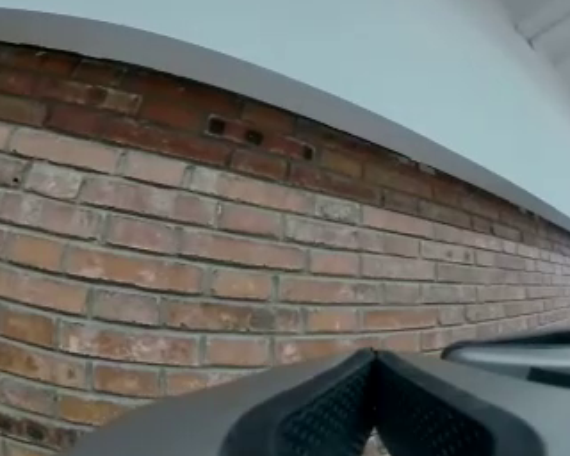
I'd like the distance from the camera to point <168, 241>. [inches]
18.7 in
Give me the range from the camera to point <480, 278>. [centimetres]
68.7 cm
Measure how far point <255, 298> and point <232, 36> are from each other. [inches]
18.2 in
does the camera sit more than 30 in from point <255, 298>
no
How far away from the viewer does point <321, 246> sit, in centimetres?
55.5 cm
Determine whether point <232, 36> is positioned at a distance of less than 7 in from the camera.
no
